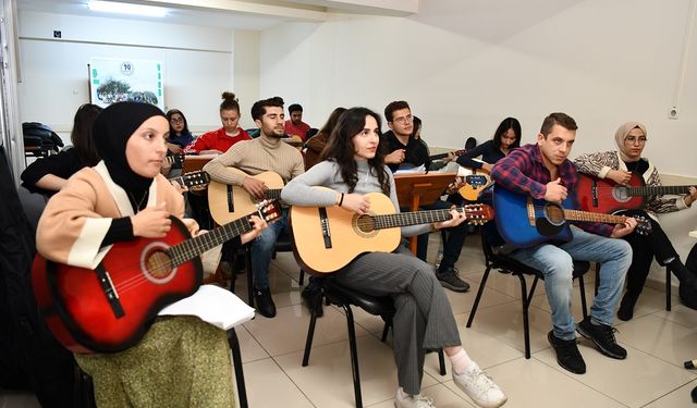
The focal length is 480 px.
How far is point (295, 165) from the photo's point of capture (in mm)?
3213

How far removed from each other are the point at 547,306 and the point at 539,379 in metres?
1.05

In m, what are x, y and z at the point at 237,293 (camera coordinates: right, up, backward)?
(-0.75, -0.61, -3.28)

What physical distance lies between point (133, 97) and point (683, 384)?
917 cm

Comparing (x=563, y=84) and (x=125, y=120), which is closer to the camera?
(x=125, y=120)

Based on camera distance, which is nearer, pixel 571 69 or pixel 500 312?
pixel 500 312

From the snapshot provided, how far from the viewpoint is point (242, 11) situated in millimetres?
6555

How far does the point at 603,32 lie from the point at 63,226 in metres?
4.12

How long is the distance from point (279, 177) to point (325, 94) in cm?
469

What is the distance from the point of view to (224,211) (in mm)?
3039

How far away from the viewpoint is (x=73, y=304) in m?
1.28

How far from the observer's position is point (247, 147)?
312 centimetres

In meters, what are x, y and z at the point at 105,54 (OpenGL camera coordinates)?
(-4.41, 2.70, -8.73)

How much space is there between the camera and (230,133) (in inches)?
161

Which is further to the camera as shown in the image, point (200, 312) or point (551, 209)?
point (551, 209)

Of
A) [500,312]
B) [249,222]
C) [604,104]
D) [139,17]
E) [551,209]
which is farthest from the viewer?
[139,17]

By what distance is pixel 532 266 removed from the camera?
8.20 ft

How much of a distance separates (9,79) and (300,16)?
187 inches

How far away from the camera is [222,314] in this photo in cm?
140

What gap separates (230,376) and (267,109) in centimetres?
202

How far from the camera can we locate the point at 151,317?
1.39 metres

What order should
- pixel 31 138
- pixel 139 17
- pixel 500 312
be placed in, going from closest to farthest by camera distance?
pixel 500 312, pixel 31 138, pixel 139 17

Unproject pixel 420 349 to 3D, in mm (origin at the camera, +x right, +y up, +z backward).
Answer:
(289, -582, -1920)
